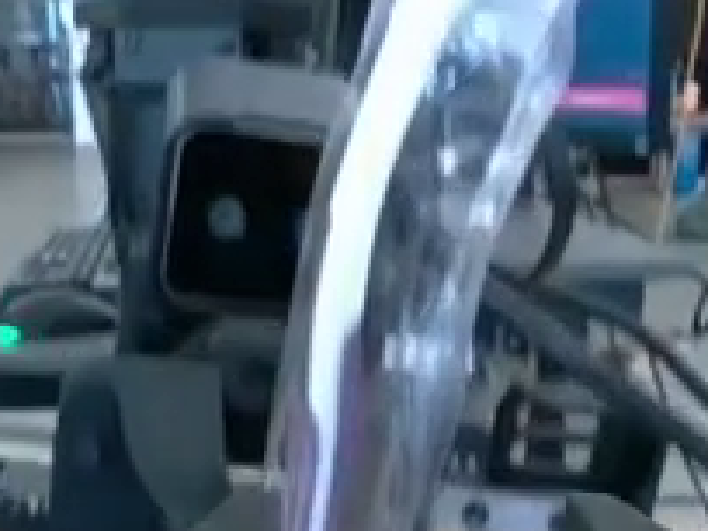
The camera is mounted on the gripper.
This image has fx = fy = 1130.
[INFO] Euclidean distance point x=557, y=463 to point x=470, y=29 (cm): 16.2
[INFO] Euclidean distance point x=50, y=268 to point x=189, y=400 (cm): 104.6
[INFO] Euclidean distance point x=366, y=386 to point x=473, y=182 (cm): 2.4
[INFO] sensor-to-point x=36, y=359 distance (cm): 103.9
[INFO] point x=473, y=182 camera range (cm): 11.5
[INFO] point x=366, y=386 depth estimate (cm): 11.8
